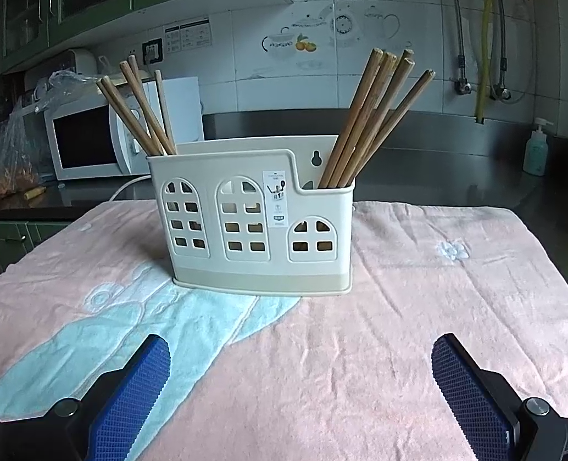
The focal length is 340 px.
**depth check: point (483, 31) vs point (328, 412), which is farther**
Point (483, 31).

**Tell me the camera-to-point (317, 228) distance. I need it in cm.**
About 30.0 centimeters.

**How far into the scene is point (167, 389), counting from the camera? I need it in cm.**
About 23.0 centimeters.

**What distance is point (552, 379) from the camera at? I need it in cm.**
About 18.6 centimeters.

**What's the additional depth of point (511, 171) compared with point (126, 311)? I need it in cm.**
About 45.6 centimeters.

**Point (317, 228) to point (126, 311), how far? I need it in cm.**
About 21.4 centimeters.

